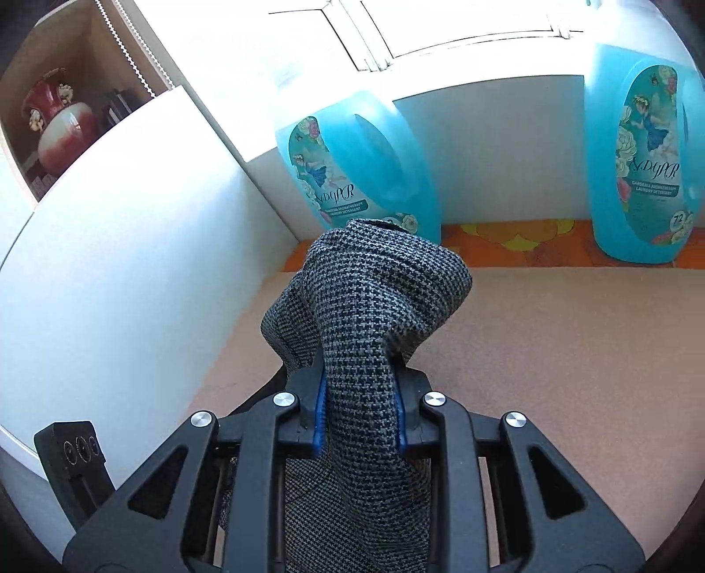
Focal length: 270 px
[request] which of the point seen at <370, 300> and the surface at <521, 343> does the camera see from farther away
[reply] The surface at <521, 343>.
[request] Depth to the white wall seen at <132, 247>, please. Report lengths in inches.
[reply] 11.4 inches.
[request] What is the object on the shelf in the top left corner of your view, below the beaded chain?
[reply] It is a red and whitish vase.
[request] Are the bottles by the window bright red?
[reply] No, the bottles by the window are blue.
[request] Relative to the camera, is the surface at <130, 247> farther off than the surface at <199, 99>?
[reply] Nope.
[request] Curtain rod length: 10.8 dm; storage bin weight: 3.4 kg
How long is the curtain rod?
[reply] The curtain rod is 10.8 dm long.
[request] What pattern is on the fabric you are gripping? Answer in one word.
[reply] Houndstooth
